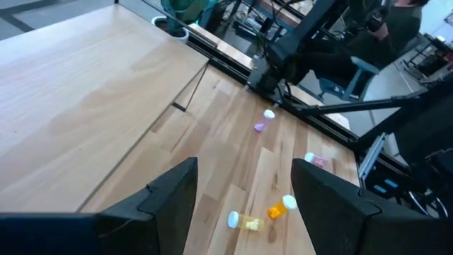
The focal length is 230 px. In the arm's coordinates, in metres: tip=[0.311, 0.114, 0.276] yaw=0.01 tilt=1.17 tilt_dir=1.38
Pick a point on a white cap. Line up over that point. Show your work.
White cap: at (287, 199)
Spot straight below the gripper: (172, 254)
Gap right in the image ~ 0.213 m
Gap up in the image ~ 0.140 m
Image right, in the arm's axes = (cos(yaw), sin(yaw)) = (cos(0.01), sin(0.01)) = (1.000, 0.010)
Image up, in the arm's axes = (-sin(yaw), cos(yaw)) = (-0.010, 1.000)
Move = gap right * image right + gap up * image up = 0.213 * (1.000, 0.010) + 0.140 * (-0.010, 1.000) = (0.212, 0.142) m
Goal = tip + move = (0.311, 0.114) + (0.212, 0.142) = (0.523, 0.256) m
Distance to move = sqrt(0.212**2 + 0.142**2) = 0.255 m
Already lined up (within 0.02 m)? 0.255 >= 0.02, so no
